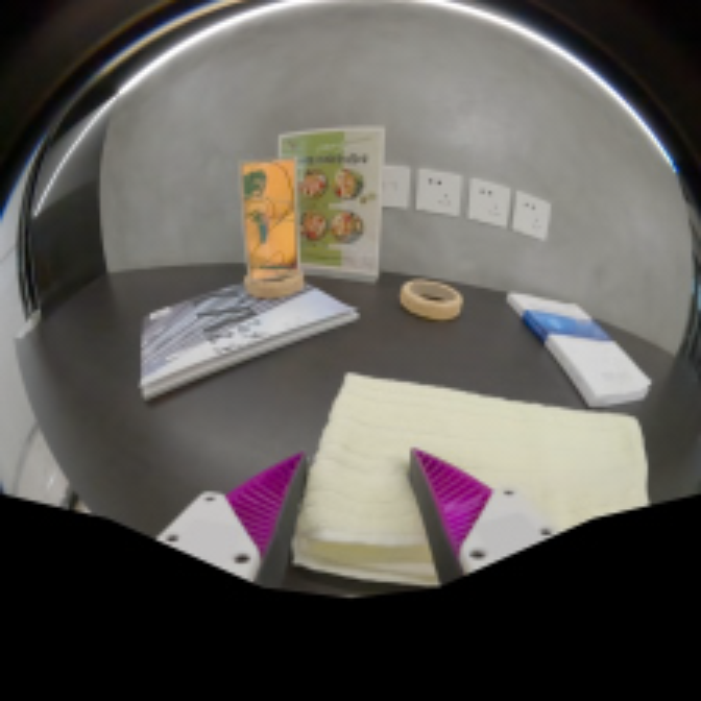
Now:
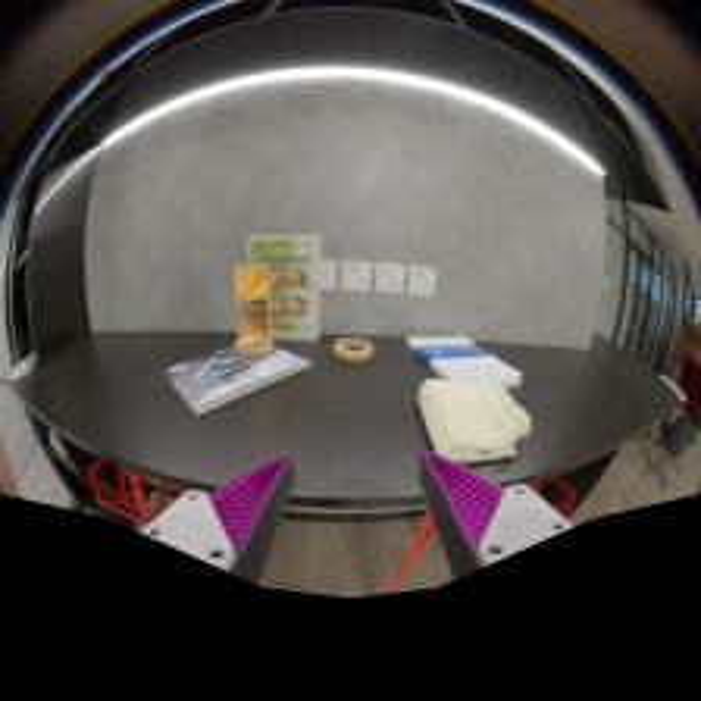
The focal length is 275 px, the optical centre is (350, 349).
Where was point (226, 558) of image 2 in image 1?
on the gripper
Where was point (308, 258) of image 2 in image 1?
[365, 157]
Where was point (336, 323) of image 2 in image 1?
[405, 258]
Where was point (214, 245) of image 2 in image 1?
[236, 153]
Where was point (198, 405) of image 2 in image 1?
[151, 379]
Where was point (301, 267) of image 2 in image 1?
[355, 170]
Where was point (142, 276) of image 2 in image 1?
[154, 203]
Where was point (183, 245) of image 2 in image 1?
[199, 159]
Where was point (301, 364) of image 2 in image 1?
[341, 316]
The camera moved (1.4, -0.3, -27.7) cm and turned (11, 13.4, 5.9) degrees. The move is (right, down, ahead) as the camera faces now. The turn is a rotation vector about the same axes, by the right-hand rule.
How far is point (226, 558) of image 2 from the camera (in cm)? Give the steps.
Match in image 1: it moves with the camera, so can't triangulate
Depth by eye ~ 5.7 cm
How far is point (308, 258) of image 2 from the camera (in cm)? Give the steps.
Match in image 1: (365, 157)
Lens distortion: too large to triangulate
Depth by eye ~ 72.5 cm
